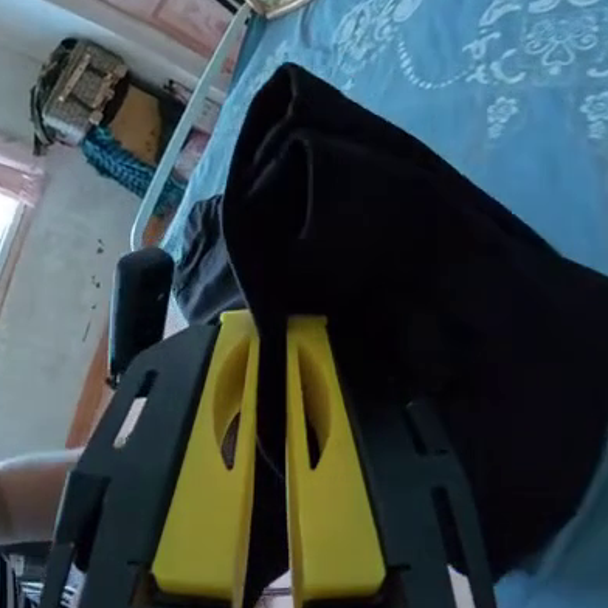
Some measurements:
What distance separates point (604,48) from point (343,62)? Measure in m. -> 0.6 m
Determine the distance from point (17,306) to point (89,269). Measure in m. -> 0.7 m
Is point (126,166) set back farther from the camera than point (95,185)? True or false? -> false
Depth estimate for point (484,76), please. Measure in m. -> 0.5 m
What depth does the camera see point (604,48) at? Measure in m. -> 0.4 m
